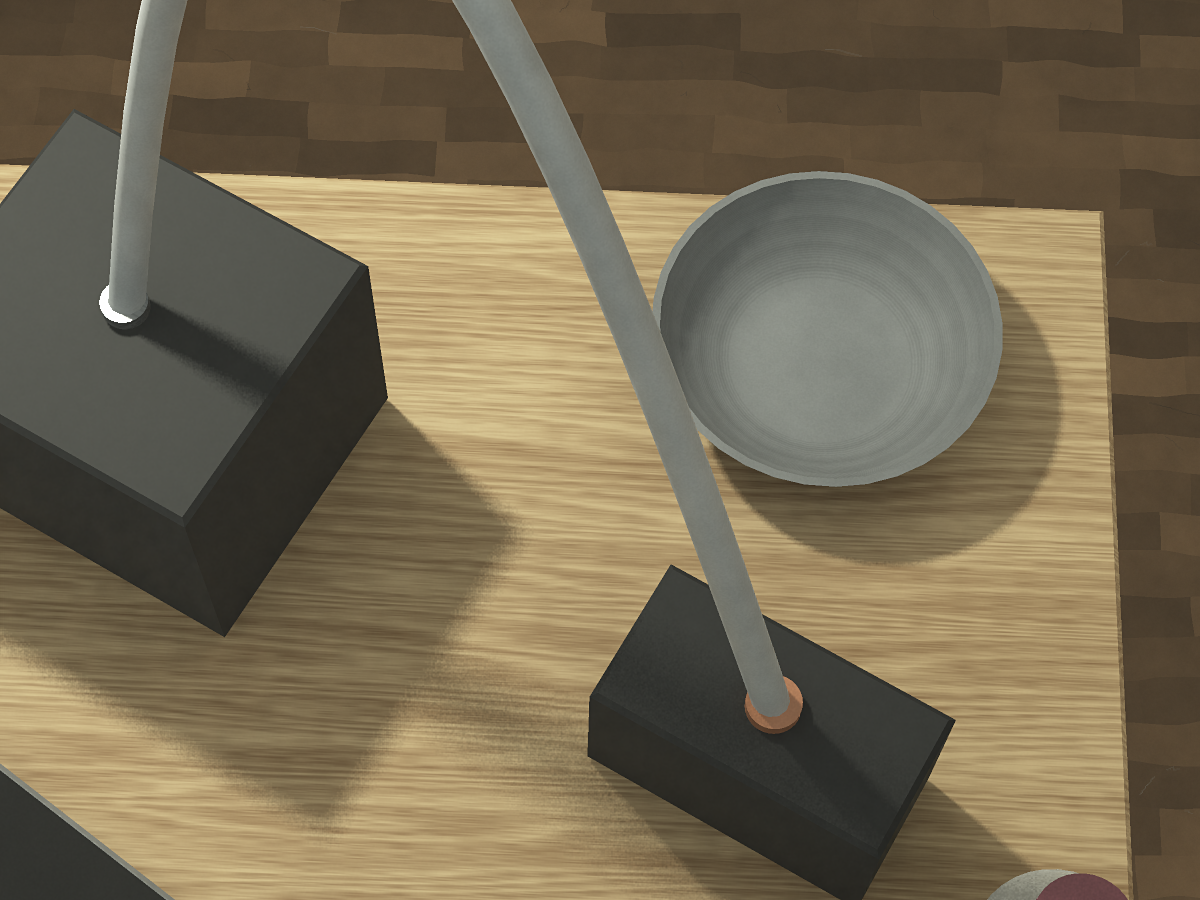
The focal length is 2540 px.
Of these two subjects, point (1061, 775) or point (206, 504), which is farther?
point (1061, 775)

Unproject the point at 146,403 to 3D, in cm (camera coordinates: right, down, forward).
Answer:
(-14.5, -1.5, 81.5)

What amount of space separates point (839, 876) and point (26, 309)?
1.065 ft

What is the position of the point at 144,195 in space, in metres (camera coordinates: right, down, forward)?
(-0.139, -0.078, 0.778)

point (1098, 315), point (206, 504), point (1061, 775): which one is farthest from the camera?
point (1098, 315)

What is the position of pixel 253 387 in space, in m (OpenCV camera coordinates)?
(-0.111, -0.020, 0.818)

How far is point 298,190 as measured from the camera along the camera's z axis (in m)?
0.97

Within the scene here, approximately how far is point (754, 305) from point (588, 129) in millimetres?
888

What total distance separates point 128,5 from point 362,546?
1.04m

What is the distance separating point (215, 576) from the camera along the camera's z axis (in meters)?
0.85

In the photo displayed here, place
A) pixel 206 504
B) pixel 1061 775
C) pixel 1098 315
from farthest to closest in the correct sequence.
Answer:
pixel 1098 315 > pixel 1061 775 > pixel 206 504

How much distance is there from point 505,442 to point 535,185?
888 millimetres

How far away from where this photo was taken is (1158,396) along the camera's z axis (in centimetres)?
173.8

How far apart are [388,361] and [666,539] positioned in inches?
4.88

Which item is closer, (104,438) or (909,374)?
(104,438)

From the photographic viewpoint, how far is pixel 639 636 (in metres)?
0.83

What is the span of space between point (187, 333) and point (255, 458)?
0.05 metres

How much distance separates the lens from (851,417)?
931mm

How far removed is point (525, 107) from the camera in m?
0.63

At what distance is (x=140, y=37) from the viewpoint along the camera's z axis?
2.366 feet

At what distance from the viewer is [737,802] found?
830 millimetres

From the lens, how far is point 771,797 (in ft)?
2.65
